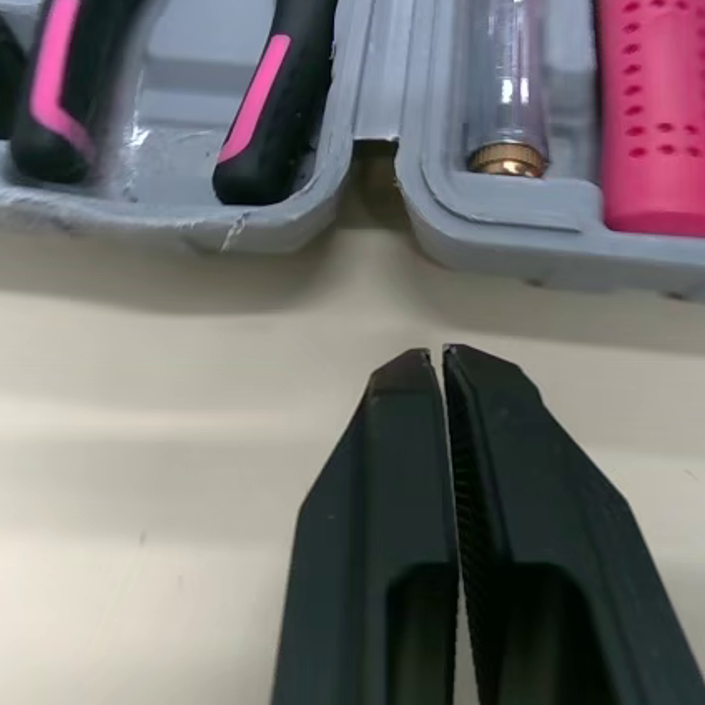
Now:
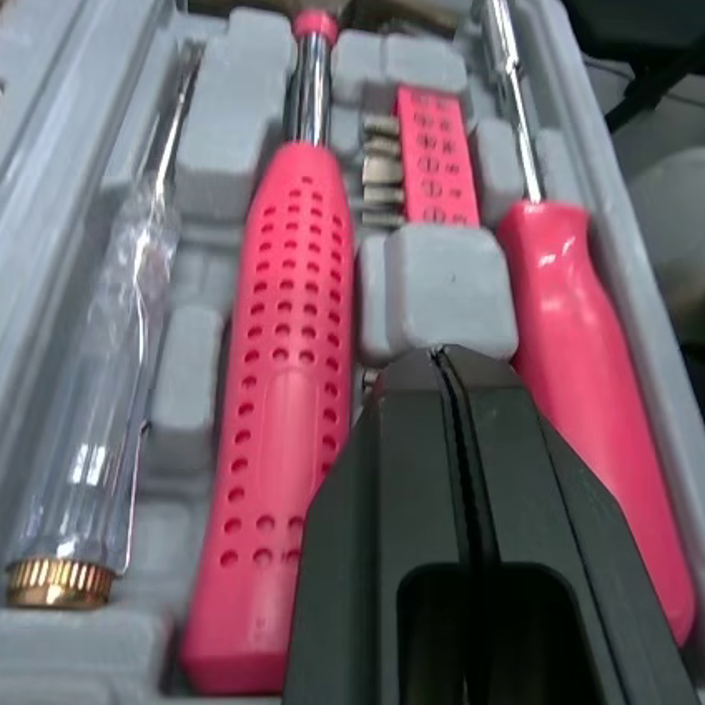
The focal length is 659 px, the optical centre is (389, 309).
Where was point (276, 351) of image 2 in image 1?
[654, 1]
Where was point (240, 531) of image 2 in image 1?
[643, 134]
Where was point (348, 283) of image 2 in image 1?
out of view
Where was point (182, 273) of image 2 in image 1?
out of view
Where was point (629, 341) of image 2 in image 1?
out of view
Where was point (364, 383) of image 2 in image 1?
out of view
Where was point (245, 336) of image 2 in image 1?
out of view
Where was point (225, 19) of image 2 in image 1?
out of view
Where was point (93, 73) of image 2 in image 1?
out of view
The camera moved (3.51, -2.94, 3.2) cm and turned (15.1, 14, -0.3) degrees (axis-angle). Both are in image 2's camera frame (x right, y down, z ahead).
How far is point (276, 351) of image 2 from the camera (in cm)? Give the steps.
Match in image 1: (654, 1)
Lens distortion: small
Corrected for the turn = (654, 1) rotated by (-15.1, -14, 0.3) degrees = (468, 207)
Disparity in x = 468 - 276 = 192 px
Pixels from centre = 468 - 389 = 79 px
Depth = (focal length * move right - pixels from centre * move ahead) / disparity = (659 * 3.51 - 79 * 3.2) / 192 = (2313.09 - 252.8) / 192 = 2060.29 / 192 = 10.7 cm
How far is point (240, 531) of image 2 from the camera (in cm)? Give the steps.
Match in image 1: (643, 134)
Lens distortion: small
Corrected for the turn = (643, 134) rotated by (-15.1, -14, 0.3) degrees = (465, 318)
Disparity in x = 465 - 240 = 225 px
Pixels from centre = 465 - 389 = 76 px
Depth = (focal length * move right - pixels from centre * move ahead) / disparity = (659 * 3.51 - 76 * 3.2) / 225 = (2313.09 - 243.2) / 225 = 2069.89 / 225 = 9.2 cm
